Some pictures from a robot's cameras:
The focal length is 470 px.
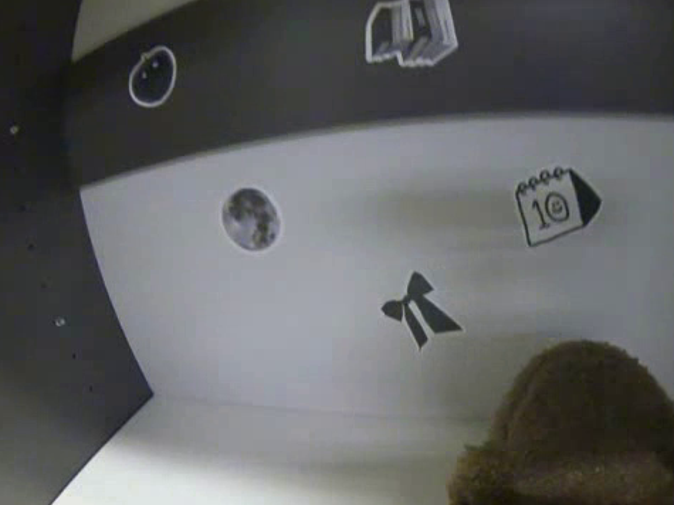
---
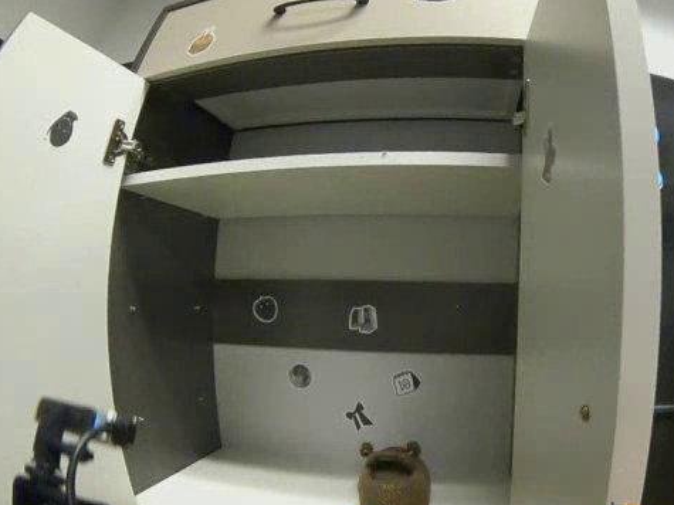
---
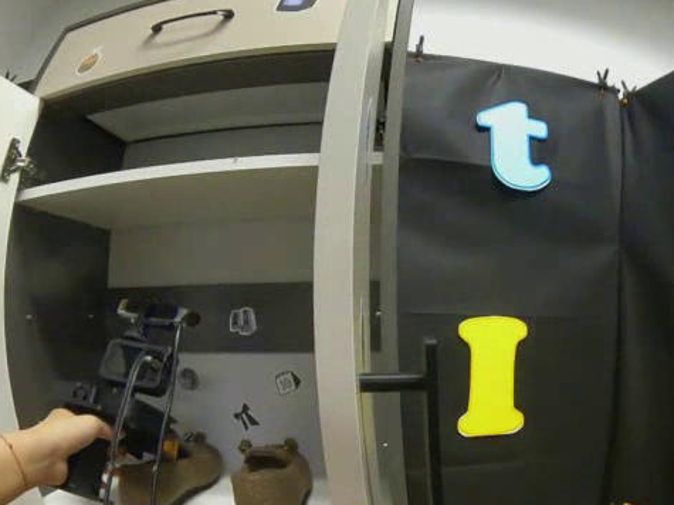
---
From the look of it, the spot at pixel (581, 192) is 111.0 centimeters from the camera.
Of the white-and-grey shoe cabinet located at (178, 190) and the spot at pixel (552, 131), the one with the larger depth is the spot at pixel (552, 131).
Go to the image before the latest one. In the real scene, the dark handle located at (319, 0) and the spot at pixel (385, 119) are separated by 28.5 centimeters, point to point.
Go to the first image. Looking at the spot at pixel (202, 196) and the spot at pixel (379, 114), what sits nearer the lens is the spot at pixel (379, 114).
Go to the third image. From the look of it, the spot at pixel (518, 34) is 126.7 centimeters from the camera.
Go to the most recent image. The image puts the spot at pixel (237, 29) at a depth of 49.5 centimeters.
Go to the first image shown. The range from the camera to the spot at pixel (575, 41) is 18.0 centimeters.
